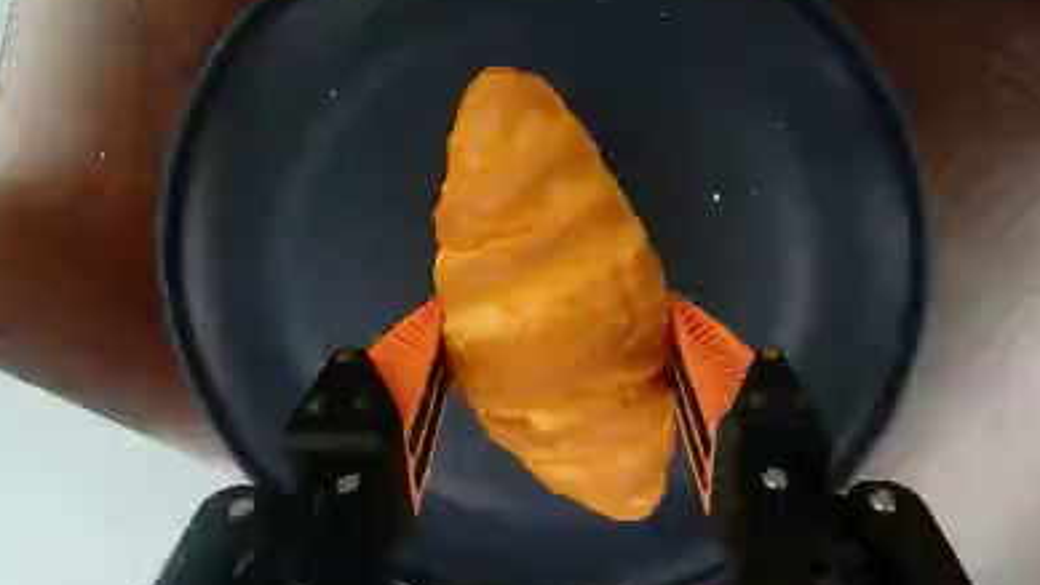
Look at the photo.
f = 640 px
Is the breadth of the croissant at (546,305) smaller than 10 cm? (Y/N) Y
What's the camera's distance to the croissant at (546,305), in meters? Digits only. 0.162
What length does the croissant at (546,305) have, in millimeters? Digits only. 115
